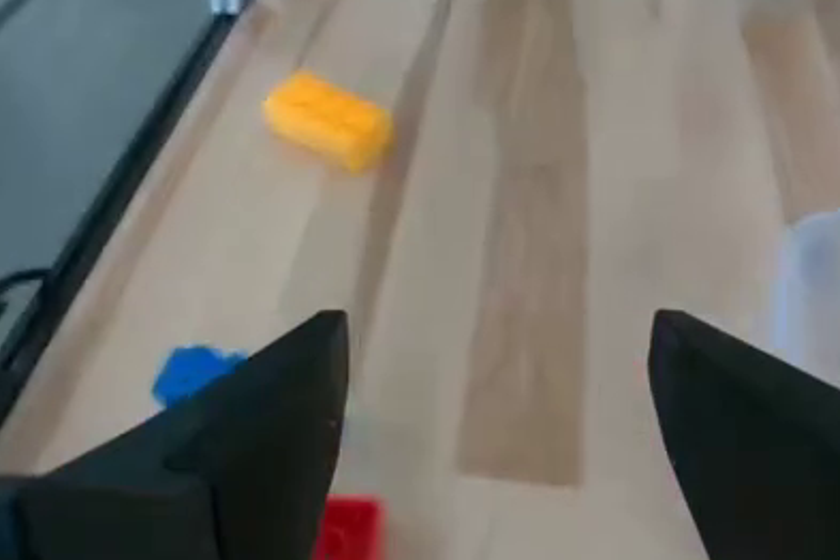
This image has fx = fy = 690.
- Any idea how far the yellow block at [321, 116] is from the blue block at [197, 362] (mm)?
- 151 mm
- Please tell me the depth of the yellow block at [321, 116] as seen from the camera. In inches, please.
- 14.1 in
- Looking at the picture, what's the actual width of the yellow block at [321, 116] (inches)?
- 1.4 in
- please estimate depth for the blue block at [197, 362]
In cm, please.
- 25.5 cm
